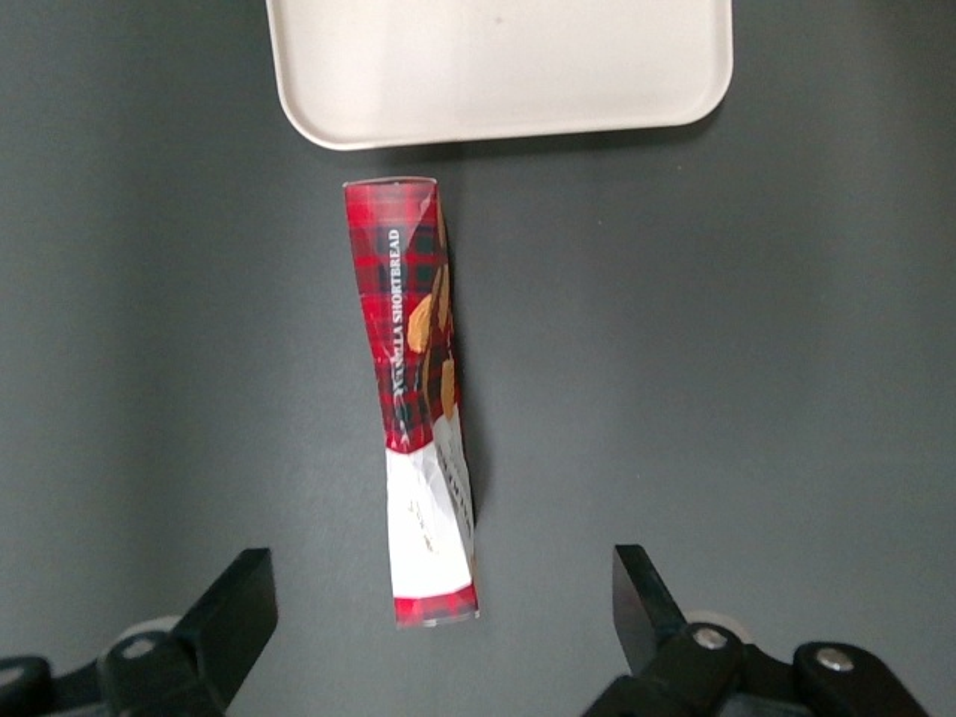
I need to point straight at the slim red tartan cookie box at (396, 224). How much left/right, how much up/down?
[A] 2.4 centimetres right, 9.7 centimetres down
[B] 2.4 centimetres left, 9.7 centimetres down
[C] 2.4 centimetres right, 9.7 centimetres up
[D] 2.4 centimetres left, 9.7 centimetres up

D

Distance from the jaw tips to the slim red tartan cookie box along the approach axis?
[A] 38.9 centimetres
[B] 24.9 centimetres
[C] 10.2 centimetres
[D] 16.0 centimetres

C

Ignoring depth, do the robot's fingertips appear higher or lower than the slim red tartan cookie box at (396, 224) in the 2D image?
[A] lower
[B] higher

A

